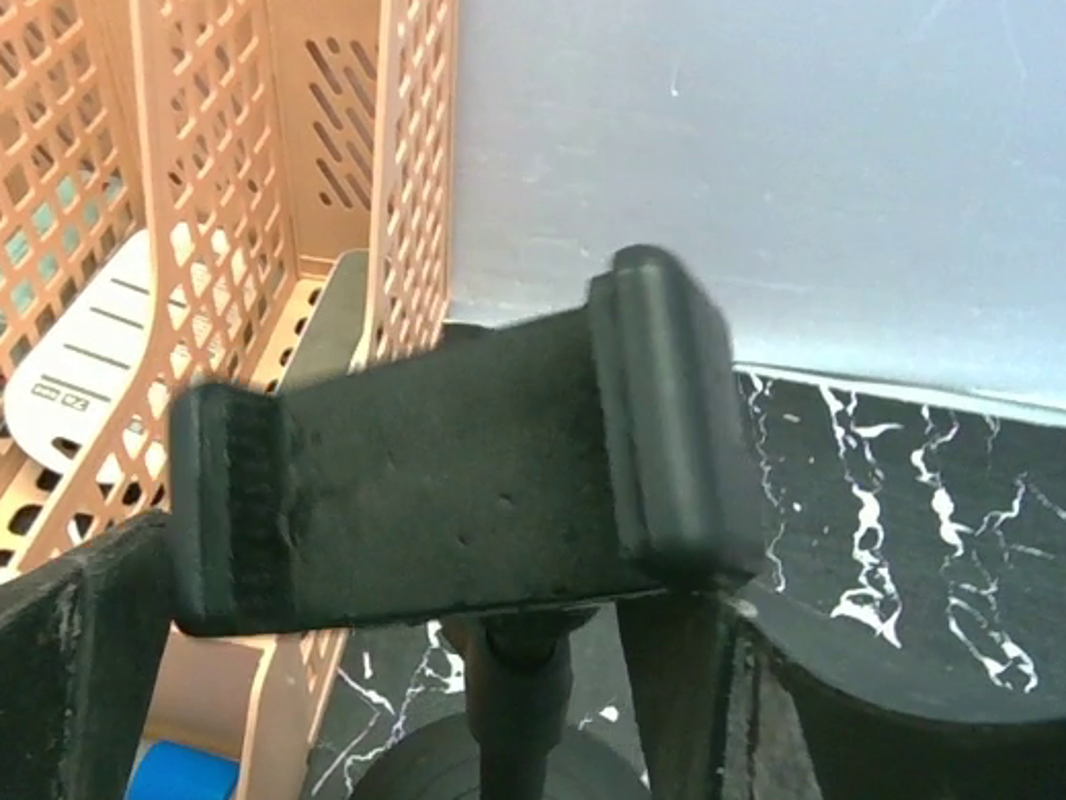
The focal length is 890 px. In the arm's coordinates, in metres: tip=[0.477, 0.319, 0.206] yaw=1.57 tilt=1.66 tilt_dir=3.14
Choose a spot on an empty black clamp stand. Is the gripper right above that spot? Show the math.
Empty black clamp stand: pixel (470, 448)
Going straight down, the gripper lands at: (391, 530)
Error right in the picture ≈ 0.012 m
Error up in the picture ≈ -0.014 m (measured parallel to the ground, though from here the point appears above the landing spot)
Picture right, in the arm's axes = (cos(yaw), sin(yaw)) = (cos(1.57), sin(1.57)) = (0.001, 1.000)
Picture up, in the arm's axes = (-sin(yaw), cos(yaw)) = (-1.000, 0.001)
Move = error right × picture right + error up × picture up = 0.012 × (0.001, 1.000) + (-0.014) × (-1.000, 0.001) = (0.014, 0.012) m
Target = tip + move = (0.477, 0.319) + (0.014, 0.012) = (0.491, 0.331) m
Length of the move = √(0.014² + 0.012²) = 0.018 m
Lined up (within 0.02 m)? 0.018 < 0.02, so yes
